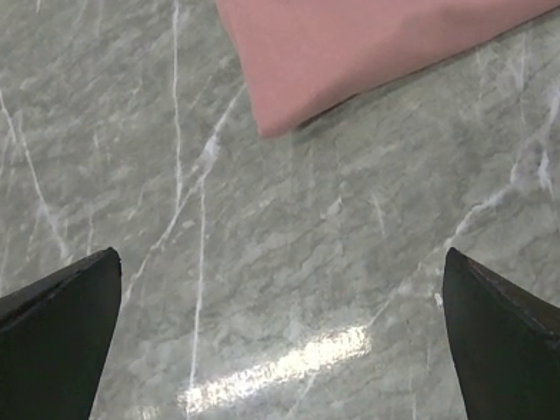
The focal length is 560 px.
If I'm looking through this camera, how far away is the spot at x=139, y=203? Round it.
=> ~41 centimetres
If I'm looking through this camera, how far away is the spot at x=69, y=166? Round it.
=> ~45 centimetres
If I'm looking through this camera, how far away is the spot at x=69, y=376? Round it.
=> ~12 centimetres
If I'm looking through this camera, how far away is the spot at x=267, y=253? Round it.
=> ~36 centimetres
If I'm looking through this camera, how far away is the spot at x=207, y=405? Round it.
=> ~35 centimetres
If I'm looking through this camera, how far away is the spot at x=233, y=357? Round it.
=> ~35 centimetres
